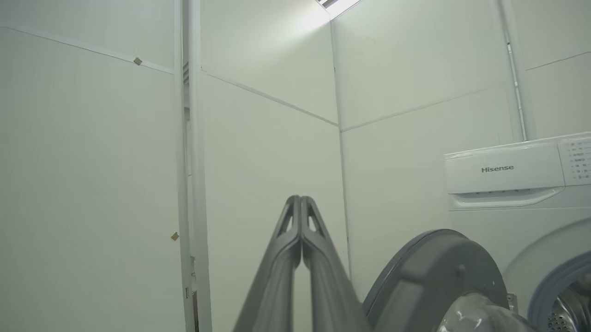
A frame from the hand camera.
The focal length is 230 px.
Prompt: Say the depth of the point at (x=514, y=294). Roughly is fine.
Response: roughly 447 millimeters

